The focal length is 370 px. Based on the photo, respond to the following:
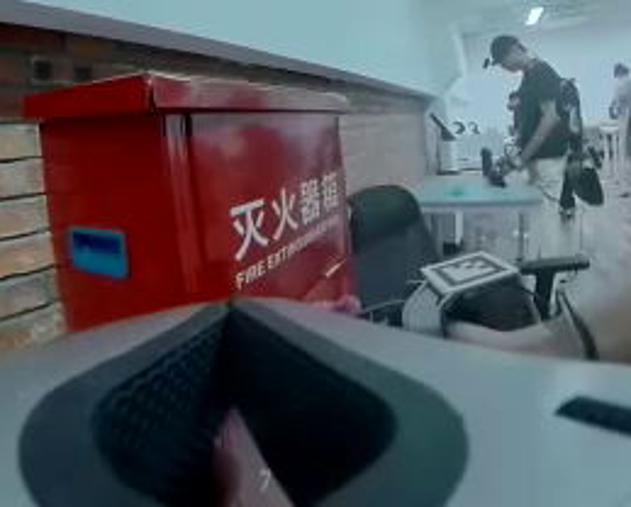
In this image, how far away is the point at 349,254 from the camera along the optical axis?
54.2 centimetres

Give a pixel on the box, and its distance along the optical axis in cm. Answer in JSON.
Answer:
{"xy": [179, 186], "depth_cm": 22.4}

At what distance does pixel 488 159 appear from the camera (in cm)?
249.9

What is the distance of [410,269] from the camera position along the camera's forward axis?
1319mm

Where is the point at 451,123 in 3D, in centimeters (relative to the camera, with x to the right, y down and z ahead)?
(116.6, -100.5, 293.6)

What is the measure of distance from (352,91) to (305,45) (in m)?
0.710

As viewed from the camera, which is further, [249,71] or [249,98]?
[249,71]

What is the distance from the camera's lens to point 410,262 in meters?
1.333

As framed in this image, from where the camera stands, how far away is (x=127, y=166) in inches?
8.76

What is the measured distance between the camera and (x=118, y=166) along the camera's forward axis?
0.740ft

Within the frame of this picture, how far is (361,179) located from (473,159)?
176.1 centimetres

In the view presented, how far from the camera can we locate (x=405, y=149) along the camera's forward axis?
2360 mm

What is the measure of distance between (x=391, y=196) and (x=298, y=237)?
1.001 m

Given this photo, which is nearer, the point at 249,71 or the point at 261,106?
the point at 261,106

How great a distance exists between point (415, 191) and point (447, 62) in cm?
131.3

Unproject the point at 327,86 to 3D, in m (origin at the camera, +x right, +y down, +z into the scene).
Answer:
(0.065, -0.617, 1.303)

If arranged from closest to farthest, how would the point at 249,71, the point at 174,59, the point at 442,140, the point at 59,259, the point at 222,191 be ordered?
1. the point at 222,191
2. the point at 59,259
3. the point at 174,59
4. the point at 249,71
5. the point at 442,140

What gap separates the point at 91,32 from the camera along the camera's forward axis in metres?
0.410
